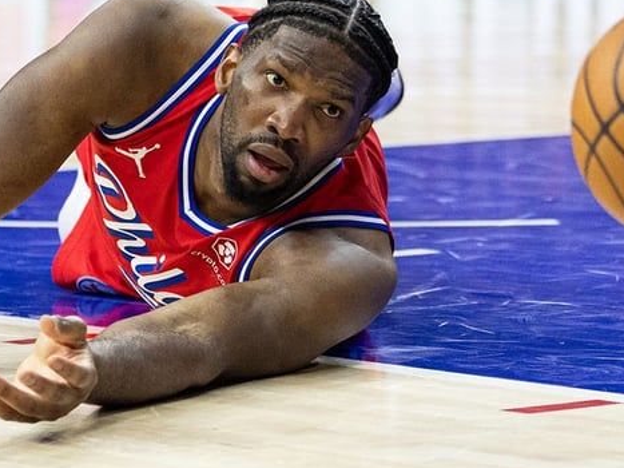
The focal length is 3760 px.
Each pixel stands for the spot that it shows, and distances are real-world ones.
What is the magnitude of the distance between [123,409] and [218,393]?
37 centimetres

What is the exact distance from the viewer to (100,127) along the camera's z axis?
8462 millimetres

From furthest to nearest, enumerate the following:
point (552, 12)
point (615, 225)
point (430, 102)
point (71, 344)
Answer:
point (552, 12) > point (430, 102) > point (615, 225) > point (71, 344)

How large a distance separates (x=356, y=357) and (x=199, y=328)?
2.90ft

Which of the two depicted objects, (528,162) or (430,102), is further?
(430,102)

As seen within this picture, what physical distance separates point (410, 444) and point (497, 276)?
11.4 ft

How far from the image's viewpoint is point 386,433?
676 centimetres

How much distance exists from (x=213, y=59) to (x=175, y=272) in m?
0.53

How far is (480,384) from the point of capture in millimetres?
7628

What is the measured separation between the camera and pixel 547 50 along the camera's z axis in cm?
2346

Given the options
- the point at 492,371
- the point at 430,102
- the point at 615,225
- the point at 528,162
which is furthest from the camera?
the point at 430,102

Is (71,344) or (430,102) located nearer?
(71,344)

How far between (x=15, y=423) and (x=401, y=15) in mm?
21428

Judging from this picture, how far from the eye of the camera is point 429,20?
27.6m

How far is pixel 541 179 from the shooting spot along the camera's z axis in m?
13.3

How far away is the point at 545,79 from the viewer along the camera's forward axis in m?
20.2

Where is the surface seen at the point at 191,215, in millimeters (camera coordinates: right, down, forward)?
(-271, -41, 8476)

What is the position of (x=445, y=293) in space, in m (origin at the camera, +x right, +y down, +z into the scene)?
(0.34, 0.15, 9.63)

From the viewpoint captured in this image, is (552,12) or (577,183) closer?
(577,183)

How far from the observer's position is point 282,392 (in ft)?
24.6

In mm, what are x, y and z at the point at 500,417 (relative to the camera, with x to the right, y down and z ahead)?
(352, 343, 7033)

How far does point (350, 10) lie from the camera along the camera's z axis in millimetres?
7946

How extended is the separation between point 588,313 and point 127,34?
1.49 m
